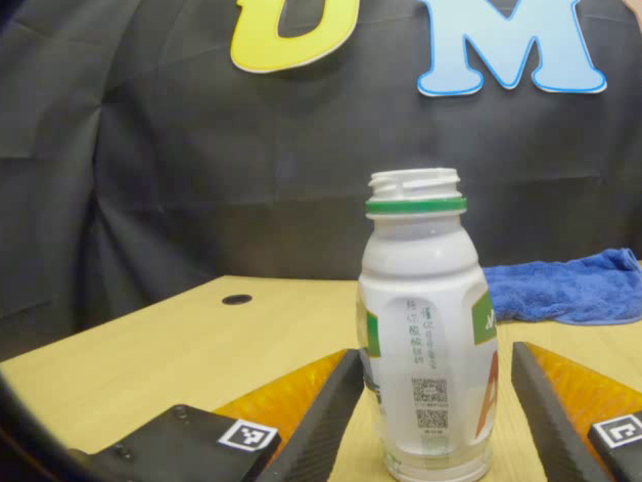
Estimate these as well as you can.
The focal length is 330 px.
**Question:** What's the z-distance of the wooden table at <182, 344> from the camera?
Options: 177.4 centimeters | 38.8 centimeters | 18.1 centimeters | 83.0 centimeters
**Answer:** 38.8 centimeters

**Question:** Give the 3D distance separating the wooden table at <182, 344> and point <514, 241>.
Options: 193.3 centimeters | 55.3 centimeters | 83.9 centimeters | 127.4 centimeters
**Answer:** 55.3 centimeters

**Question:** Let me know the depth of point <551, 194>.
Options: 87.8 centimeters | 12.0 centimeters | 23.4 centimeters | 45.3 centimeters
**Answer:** 45.3 centimeters

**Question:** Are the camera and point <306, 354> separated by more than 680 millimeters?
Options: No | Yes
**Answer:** No

